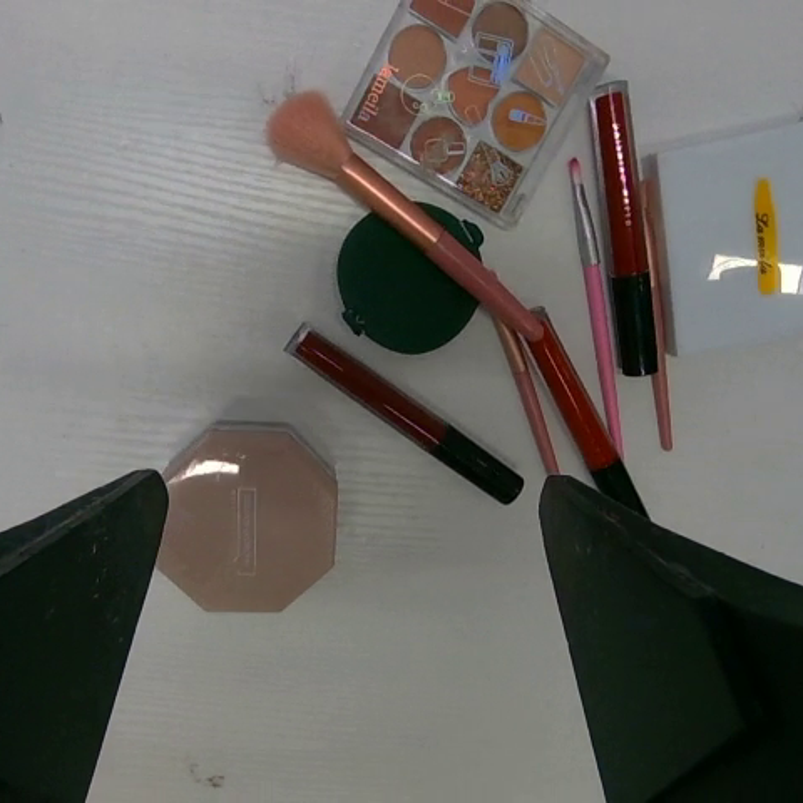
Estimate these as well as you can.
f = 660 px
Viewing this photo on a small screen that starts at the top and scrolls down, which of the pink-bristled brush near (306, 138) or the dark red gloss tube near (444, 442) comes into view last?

the dark red gloss tube

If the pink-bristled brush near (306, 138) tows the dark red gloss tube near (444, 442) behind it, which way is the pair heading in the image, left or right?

left

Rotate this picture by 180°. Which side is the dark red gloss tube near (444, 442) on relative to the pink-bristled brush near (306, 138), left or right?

left

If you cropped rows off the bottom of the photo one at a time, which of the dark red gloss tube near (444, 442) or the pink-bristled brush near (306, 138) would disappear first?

the dark red gloss tube

